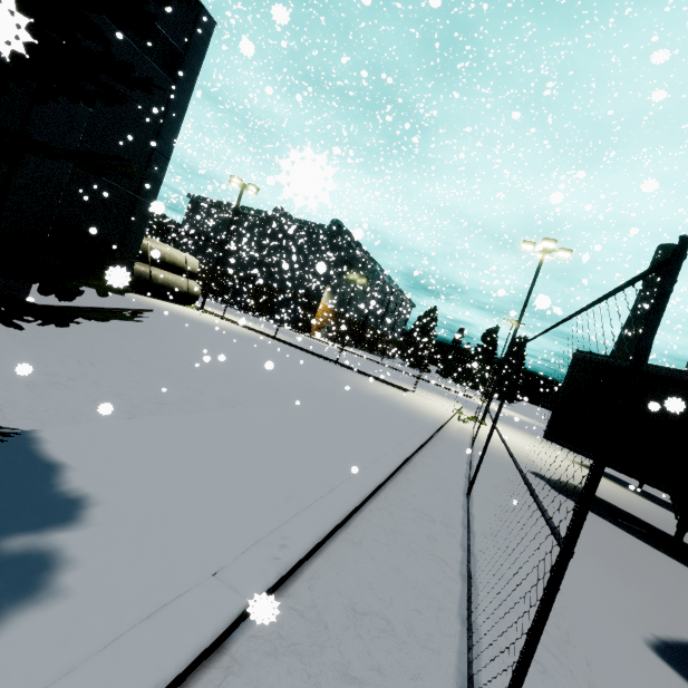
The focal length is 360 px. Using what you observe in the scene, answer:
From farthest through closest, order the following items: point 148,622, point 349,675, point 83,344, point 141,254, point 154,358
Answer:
point 141,254 > point 154,358 > point 83,344 > point 349,675 > point 148,622

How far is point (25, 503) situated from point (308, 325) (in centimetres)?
4879

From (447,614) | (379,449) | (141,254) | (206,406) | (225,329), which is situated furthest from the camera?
(141,254)

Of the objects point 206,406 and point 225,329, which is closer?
point 206,406

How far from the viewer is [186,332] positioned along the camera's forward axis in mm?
14259

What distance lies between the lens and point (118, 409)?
5056mm

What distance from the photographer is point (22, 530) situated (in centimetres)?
237

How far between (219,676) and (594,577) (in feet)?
19.2

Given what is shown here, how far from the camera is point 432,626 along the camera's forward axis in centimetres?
300

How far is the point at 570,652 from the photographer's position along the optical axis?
3358mm

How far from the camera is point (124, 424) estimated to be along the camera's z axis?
14.2ft

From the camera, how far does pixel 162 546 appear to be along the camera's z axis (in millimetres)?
2641

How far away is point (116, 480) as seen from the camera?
10.5ft

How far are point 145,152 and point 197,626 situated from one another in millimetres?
21422

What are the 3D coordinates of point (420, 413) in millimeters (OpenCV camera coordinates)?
(3012, 2716, 13914)

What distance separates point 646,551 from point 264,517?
8663 millimetres

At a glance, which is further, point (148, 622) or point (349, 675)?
point (349, 675)

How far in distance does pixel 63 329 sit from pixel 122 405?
15.0 ft

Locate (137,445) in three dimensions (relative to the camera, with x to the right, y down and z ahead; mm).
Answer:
(-2260, 1117, 3939)

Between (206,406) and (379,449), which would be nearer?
(206,406)

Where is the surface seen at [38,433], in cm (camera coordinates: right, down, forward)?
(-300, 88, 354)

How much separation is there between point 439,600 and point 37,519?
3.37m

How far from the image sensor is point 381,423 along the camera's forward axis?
378 inches
